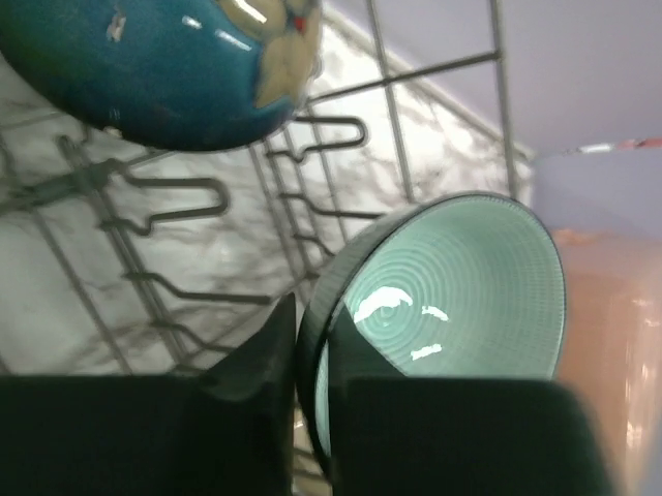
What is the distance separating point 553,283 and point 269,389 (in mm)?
125

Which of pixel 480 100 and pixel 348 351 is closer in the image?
pixel 348 351

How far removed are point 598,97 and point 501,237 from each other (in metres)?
0.449

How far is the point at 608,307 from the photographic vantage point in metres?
0.302

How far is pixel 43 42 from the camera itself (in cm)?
11.9

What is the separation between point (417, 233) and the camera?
0.152m

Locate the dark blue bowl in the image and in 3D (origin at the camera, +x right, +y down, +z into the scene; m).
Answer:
[155, 62], at (-0.054, -0.058, 0.121)

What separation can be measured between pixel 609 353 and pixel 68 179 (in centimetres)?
37.0

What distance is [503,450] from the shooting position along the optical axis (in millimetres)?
30

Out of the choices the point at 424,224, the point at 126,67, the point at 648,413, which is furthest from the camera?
the point at 648,413

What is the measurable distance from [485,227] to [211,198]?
0.186 meters

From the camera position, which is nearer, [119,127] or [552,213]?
[119,127]

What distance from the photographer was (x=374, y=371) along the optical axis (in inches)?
3.14

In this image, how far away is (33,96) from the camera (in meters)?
0.197

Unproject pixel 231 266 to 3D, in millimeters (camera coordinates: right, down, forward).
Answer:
(-73, 9, 286)

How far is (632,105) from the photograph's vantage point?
1.621 ft

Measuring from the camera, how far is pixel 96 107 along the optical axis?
0.131 m

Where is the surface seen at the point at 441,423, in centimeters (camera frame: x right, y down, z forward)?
(0.8, 1.3, 3.2)
